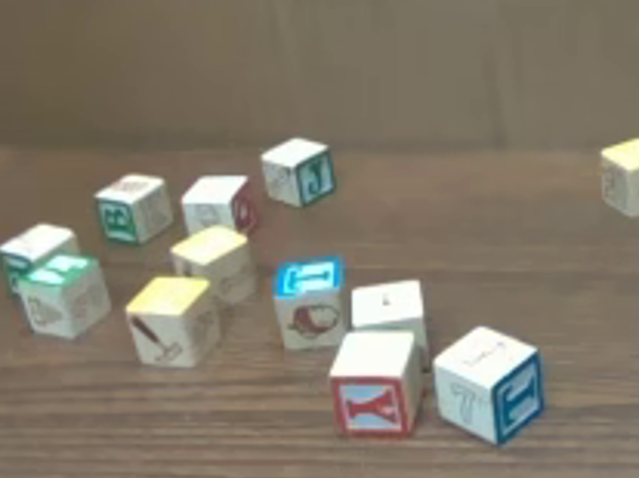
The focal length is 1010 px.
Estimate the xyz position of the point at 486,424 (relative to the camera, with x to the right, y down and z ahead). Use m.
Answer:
(0.065, 0.071, 0.385)

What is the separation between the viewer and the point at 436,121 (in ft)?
2.16

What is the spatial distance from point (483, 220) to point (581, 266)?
0.08 m

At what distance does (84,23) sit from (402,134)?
0.25m

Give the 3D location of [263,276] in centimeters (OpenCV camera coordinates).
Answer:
(-2.8, 1.9, 54.3)

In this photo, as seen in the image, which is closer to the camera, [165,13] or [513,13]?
[513,13]

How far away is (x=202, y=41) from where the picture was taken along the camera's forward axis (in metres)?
0.70

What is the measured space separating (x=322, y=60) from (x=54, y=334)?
0.851ft

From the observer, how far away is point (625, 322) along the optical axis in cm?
44.4

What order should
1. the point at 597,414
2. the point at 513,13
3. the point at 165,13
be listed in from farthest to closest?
the point at 165,13
the point at 513,13
the point at 597,414

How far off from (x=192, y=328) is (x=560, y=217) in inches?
8.23

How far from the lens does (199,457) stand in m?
0.42

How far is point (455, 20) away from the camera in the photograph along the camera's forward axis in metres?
0.62

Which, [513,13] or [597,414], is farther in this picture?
[513,13]

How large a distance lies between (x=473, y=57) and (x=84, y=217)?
26.7 centimetres

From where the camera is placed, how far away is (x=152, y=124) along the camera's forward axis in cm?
76.0

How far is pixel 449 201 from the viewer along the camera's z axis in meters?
0.58

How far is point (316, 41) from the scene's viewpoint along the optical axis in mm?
665

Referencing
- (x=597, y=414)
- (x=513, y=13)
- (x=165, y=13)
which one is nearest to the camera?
(x=597, y=414)

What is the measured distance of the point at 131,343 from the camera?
507 mm

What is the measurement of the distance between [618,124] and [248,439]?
0.32 meters

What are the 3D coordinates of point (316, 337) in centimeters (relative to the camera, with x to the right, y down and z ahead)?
(0.0, 4.5, 46.7)
